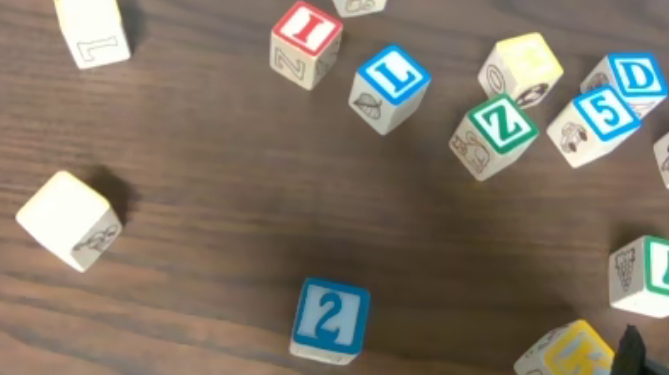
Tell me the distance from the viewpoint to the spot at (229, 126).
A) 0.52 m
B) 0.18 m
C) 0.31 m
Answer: C)
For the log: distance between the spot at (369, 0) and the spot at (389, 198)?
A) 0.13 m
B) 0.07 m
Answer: A)
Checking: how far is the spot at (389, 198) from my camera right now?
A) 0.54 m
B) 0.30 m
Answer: B)
